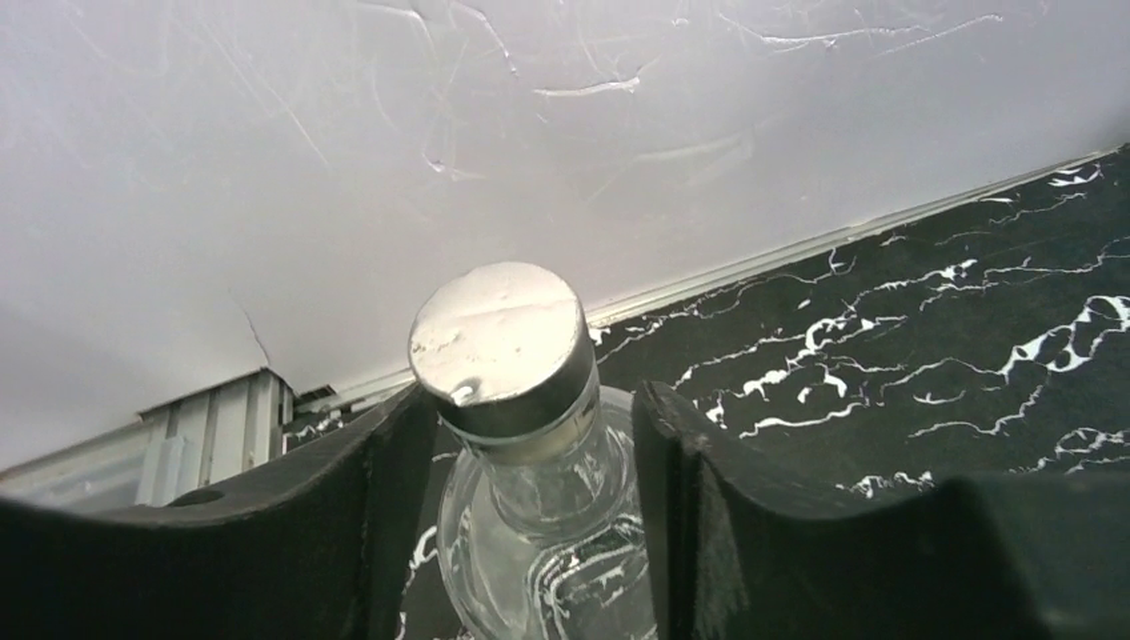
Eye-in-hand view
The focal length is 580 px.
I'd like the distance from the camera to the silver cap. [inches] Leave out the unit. 4.3
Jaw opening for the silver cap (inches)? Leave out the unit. 1.3
